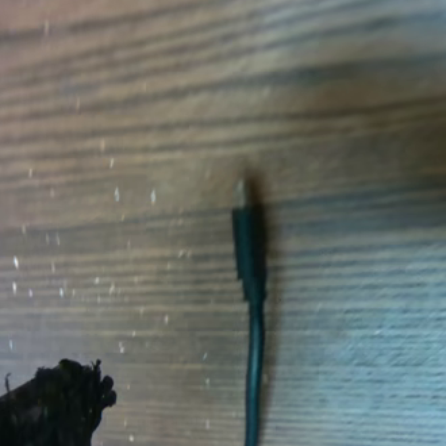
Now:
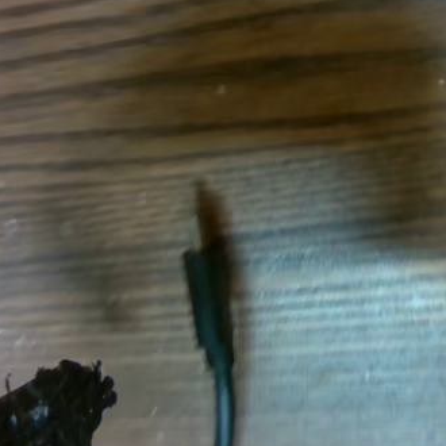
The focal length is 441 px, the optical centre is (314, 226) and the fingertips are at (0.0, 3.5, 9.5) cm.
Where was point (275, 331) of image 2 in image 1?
[301, 287]
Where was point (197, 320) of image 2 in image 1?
[239, 258]
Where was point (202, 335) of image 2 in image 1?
[241, 270]
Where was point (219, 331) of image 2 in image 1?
[254, 267]
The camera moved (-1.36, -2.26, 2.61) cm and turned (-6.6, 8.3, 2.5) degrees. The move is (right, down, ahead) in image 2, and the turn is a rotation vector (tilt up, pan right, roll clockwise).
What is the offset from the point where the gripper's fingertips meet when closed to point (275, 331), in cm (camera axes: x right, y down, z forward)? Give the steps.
Same point in image 1: (301, 287)
Lens distortion: small
Corrected for the turn = (301, 287) rotated by (6.6, -8.3, -2.5) degrees = (238, 238)
Parallax in y = 238 - 331 = -93 px
Pixels from centre = 238 - 226 = 12 px
Depth = (focal length × move down - pixels from centre × move ahead) / parallax = (441 × (-2.26) - 12 × 2.61) / (-93) = (-996.66 - 31.32) / (-93) = -1027.98 / (-93) = 11.1 cm
Right of the camera = (x - centre x) × depth / focal length = (275 - 314) × 11.1 / 441 = -1.0 cm
Down from the camera = (y - centre y) × depth / focal length = (331 - 226) × 11.1 / 441 = 2.6 cm
Offset = (right, down, depth) - fingertips = (-1.0, 2.6, 11.1) - (0.0, 3.5, 9.5) = (-1.0, -0.9, 1.6) cm
Between the fingers? no
